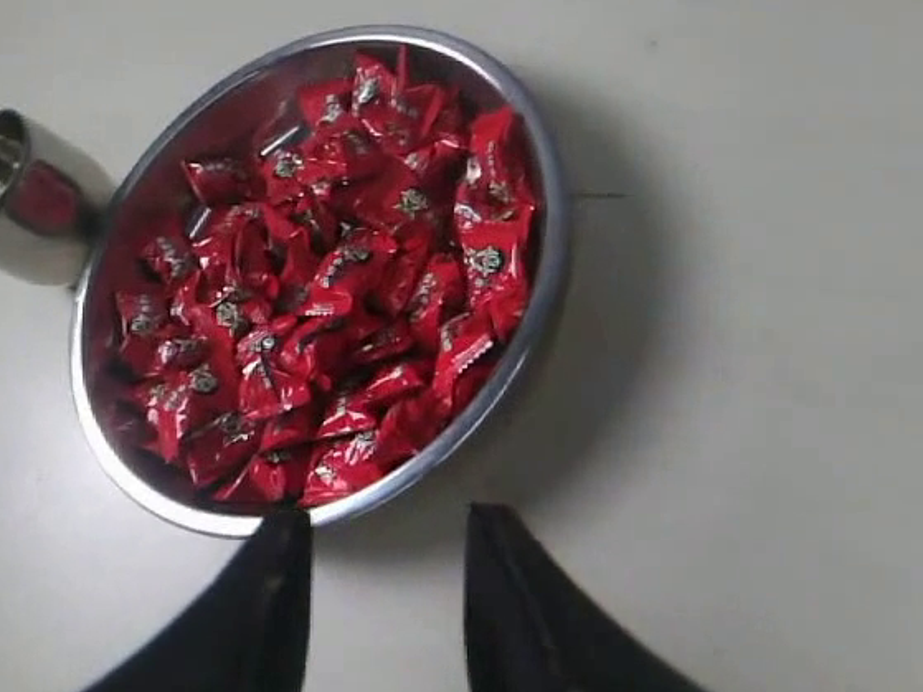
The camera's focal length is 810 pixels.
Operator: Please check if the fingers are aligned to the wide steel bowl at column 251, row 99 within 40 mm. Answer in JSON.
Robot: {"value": false}
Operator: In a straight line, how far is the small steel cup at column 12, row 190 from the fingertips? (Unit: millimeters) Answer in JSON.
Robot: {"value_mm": 331}
